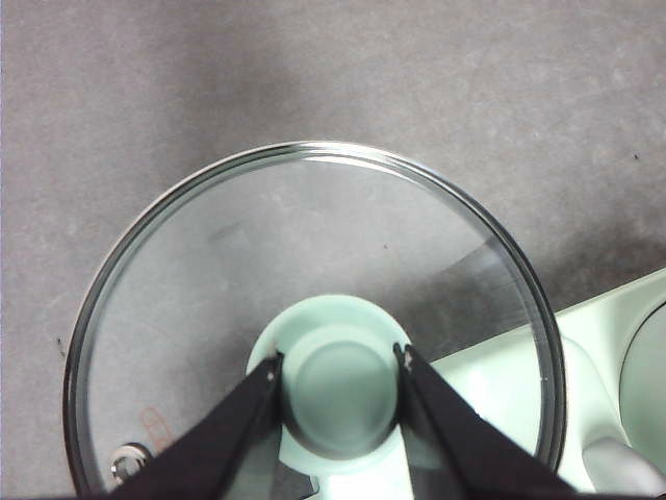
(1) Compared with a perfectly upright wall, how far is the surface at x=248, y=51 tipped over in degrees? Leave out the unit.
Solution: 90
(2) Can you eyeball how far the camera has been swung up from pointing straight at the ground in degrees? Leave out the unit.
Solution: 12
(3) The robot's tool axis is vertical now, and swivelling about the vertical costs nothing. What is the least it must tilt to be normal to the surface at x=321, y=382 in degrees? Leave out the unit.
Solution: 6
